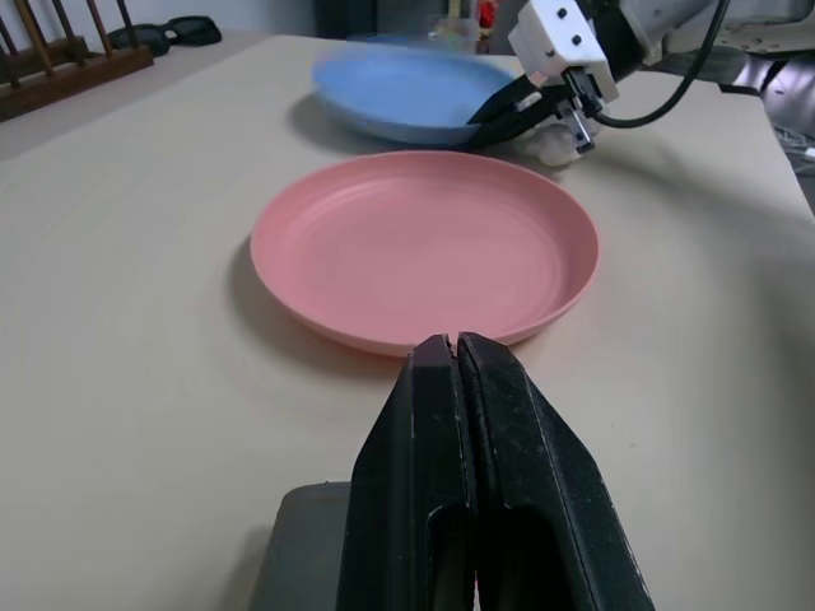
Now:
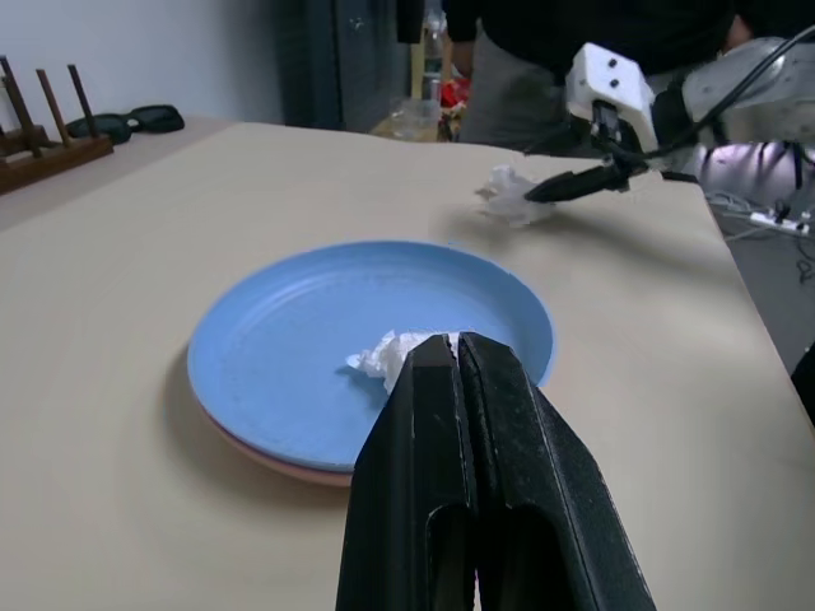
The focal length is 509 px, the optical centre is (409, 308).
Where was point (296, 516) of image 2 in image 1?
[357, 391]
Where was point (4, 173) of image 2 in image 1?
[52, 82]
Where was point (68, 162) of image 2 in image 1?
[111, 72]
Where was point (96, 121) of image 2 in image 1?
[135, 32]
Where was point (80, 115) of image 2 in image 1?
[120, 25]
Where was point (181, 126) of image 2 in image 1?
[218, 39]
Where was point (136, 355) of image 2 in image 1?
[199, 252]
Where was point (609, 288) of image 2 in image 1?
[657, 203]
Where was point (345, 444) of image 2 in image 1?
[398, 328]
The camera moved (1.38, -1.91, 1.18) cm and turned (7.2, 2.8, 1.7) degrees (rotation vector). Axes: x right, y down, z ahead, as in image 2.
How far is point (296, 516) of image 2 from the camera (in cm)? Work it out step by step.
Same point in image 1: (357, 391)
Lens distortion: small
Without the rotation = (357, 391) rotated by (-7.2, -2.8, -1.7) degrees = (333, 461)
Shift in y = 461 - 516 = -55 px
Pixels from centre = 461 - 308 = 153 px
Depth = (focal length * move down - pixels from centre * move ahead) / shift = (509 * (-1.91) - 153 * 1.18) / (-55) = (-972.19 - 180.54) / (-55) = -1152.73 / (-55) = 21.0 cm
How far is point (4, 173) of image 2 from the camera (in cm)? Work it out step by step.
Same point in image 1: (52, 82)
Lens distortion: too large to triangulate
Estimated depth: about 50.8 cm
